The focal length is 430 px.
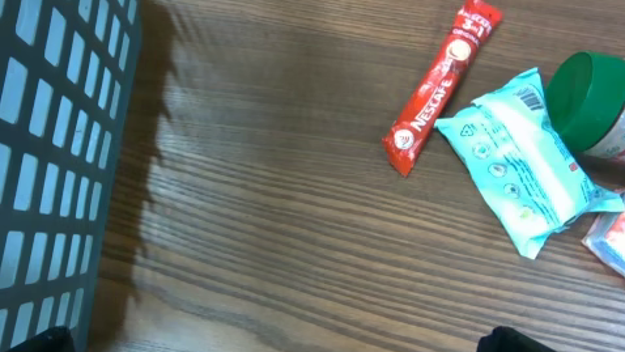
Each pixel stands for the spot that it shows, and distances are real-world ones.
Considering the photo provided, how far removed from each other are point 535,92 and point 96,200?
0.320m

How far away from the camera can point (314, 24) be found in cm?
36.1

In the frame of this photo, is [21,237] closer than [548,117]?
Yes

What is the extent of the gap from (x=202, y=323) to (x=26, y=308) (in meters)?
0.138

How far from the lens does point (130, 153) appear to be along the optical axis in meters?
0.339

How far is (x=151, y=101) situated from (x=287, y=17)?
13.3 cm

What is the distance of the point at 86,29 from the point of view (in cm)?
23.7

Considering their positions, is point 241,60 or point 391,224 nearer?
point 391,224

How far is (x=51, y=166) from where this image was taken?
21.2 centimetres

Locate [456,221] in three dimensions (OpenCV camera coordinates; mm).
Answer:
(111, 36, 334)

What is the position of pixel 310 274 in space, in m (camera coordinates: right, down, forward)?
(-0.002, 0.076, 0.325)

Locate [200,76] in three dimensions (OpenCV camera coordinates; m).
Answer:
(-0.093, -0.082, 0.351)

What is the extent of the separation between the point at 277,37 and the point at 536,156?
21.7 centimetres

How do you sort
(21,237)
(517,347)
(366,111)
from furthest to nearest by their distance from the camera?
(366,111), (21,237), (517,347)

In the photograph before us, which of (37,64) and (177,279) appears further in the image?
(177,279)

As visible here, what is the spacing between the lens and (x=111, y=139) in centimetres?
29.9

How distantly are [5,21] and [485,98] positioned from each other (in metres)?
0.297

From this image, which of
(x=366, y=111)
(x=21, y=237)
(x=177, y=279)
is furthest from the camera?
(x=366, y=111)

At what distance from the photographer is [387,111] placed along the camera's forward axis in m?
0.349

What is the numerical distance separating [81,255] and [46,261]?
5.1cm

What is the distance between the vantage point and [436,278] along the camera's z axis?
32.6cm

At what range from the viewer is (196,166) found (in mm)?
338

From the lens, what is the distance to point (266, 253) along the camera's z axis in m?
0.327
